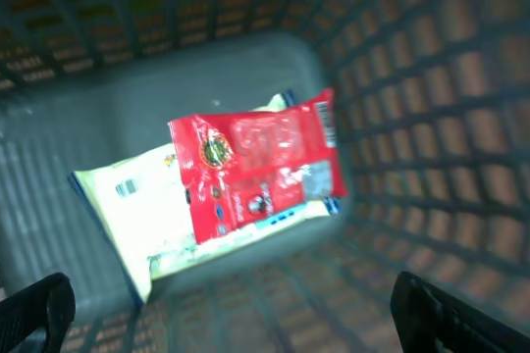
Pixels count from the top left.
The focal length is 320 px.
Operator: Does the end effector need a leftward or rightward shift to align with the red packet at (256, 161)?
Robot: Right
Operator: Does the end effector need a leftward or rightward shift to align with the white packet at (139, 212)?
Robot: Left
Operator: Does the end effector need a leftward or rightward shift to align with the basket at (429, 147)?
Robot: Right
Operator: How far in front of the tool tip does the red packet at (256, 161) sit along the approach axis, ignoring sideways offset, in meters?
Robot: 0.193 meters
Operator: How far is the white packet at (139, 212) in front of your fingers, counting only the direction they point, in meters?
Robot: 0.170 meters
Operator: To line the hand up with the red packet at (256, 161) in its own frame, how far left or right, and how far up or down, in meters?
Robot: Right by 0.021 meters, down by 0.041 meters
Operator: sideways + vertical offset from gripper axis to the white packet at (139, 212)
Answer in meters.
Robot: Left by 0.083 meters, down by 0.081 meters
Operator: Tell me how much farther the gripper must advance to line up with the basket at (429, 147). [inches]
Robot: 5.8 inches
